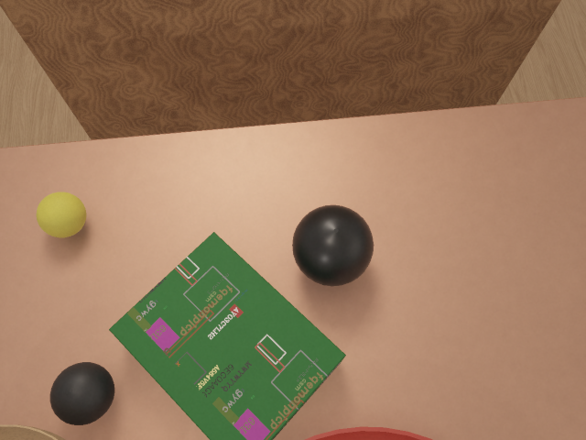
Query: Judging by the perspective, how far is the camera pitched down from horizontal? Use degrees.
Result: 67°
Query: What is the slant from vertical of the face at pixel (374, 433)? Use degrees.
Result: 32°
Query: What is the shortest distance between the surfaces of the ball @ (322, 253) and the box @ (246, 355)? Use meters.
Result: 0.03 meters
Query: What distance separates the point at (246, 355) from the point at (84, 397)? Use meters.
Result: 0.12 meters
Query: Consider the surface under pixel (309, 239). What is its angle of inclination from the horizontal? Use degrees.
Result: 40°
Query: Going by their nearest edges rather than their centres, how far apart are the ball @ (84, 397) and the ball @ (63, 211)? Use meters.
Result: 0.11 meters
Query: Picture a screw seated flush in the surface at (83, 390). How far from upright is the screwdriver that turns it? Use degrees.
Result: 22°
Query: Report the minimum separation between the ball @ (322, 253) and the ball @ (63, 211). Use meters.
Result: 0.18 meters
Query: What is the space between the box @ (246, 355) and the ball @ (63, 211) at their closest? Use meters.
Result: 0.10 meters
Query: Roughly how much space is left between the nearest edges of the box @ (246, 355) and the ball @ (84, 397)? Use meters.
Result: 0.02 meters
